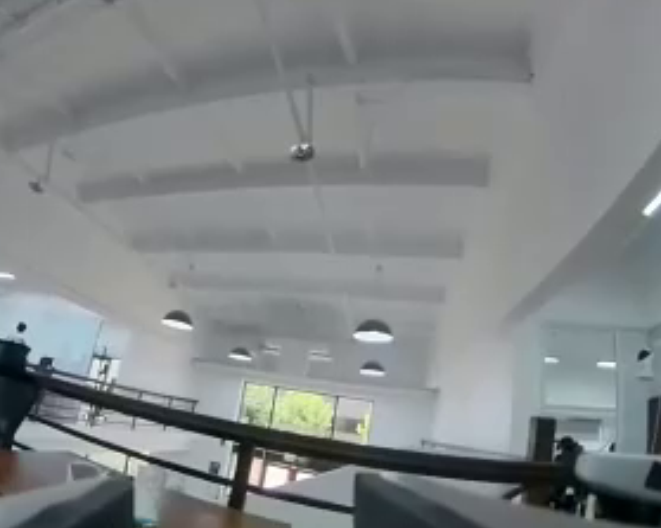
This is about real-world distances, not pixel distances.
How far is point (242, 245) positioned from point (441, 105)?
3.368 meters

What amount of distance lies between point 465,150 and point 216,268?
13.780 ft

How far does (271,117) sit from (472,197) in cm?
241.6

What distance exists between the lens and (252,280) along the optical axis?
6.078m

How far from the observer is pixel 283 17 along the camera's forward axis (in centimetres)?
238.1

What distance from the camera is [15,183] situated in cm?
351.8

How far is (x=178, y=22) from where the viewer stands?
2.312 meters

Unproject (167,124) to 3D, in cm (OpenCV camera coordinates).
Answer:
(-163.5, -150.7, 336.6)

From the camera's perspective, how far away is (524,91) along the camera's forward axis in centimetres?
271.5

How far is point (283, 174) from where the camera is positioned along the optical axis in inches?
161.65

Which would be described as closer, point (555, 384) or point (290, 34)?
point (290, 34)

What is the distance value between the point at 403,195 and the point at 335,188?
31.53 inches

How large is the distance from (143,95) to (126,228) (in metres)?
2.925

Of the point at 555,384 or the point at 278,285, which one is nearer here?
the point at 555,384

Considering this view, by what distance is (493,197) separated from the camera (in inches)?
156.32

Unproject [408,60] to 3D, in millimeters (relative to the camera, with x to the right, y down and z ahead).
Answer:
(651, -1578, 2684)

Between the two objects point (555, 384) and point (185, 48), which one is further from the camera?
point (555, 384)

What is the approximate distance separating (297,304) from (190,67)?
4.274 metres

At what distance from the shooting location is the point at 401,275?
569.6cm

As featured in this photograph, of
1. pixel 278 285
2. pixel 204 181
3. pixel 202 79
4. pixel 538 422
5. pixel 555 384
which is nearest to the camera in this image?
pixel 538 422

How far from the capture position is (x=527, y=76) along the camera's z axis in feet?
8.471

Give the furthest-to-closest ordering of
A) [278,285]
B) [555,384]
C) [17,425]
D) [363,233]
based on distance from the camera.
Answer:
[278,285], [363,233], [555,384], [17,425]

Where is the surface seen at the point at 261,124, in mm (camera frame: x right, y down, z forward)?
(-646, -1417, 3462)
